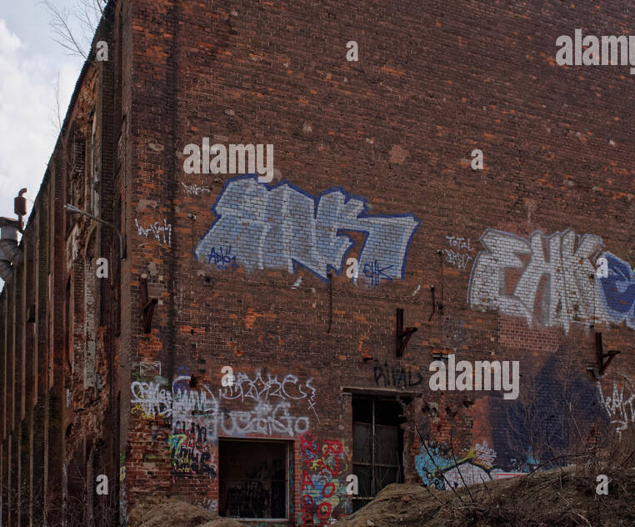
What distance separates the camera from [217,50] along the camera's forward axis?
13.8 m

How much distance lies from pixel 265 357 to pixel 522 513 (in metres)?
6.18

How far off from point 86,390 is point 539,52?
382 inches

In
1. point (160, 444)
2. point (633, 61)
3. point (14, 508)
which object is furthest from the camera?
point (14, 508)

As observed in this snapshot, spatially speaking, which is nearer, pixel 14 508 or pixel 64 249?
pixel 64 249

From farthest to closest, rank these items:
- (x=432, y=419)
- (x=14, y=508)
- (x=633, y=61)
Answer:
(x=14, y=508), (x=633, y=61), (x=432, y=419)

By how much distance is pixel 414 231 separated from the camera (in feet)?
49.7

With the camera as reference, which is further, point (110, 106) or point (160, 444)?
point (110, 106)

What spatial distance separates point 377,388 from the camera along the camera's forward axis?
14.4 metres

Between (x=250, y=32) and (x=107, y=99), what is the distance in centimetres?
264

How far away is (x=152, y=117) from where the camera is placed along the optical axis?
1310 cm

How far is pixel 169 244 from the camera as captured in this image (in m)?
13.0

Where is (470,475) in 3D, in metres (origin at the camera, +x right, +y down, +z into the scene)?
(2.28, 3.19, 15.00)

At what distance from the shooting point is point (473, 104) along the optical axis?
16115 mm

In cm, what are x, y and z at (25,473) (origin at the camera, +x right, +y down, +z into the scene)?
(-697, 501, 2273)

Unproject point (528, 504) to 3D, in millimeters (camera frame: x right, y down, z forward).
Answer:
(1674, 1919, 8004)

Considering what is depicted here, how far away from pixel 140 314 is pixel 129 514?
2.52 meters

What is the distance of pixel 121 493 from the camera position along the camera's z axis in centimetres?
1236

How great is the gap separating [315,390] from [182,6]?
5.87 m

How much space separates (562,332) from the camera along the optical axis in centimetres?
1646

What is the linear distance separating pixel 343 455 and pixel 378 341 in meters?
1.78

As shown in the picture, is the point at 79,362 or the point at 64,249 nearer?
the point at 79,362

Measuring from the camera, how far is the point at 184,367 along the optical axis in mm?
12879
